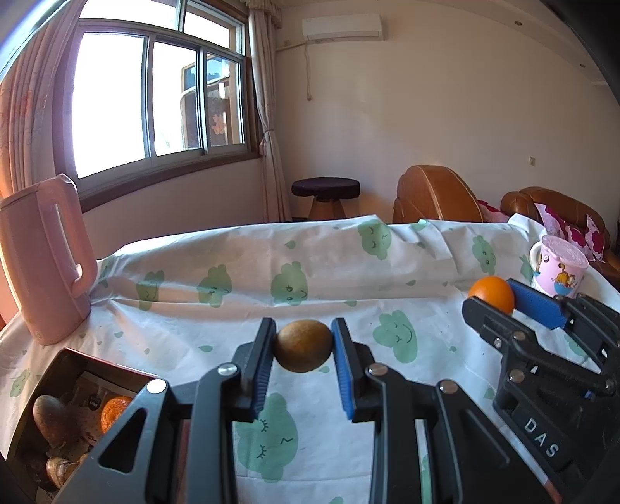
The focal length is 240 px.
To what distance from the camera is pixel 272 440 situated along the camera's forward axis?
12.9cm

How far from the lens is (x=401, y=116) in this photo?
5.999 ft

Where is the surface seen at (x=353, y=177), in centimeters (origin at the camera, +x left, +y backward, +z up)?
(-50.6, -223.6, 88.1)

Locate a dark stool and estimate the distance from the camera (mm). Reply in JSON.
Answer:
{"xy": [325, 188], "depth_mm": 1835}

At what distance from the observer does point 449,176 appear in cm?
108.5

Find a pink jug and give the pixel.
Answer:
(45, 259)

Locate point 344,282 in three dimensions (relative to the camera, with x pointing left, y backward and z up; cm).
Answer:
(-4.8, -27.4, -2.0)

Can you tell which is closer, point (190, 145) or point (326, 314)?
point (326, 314)

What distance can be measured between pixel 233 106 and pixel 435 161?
2007 millimetres

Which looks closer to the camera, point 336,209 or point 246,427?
point 246,427

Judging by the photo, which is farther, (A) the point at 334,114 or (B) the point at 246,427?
(A) the point at 334,114

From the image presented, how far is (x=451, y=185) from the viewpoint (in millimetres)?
1044

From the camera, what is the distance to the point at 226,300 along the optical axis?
10.04 inches

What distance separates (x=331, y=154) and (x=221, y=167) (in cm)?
113.7

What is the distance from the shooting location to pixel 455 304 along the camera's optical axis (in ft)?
0.79

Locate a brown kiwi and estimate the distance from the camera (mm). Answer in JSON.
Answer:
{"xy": [304, 344], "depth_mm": 101}

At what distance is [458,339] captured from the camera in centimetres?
19.4

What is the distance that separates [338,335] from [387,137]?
2398mm

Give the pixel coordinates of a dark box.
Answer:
[66, 362]

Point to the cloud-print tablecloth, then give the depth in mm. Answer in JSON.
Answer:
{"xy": [310, 279], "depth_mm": 280}

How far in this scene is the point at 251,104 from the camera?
180.1 cm

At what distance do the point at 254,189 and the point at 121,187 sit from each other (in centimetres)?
130.9
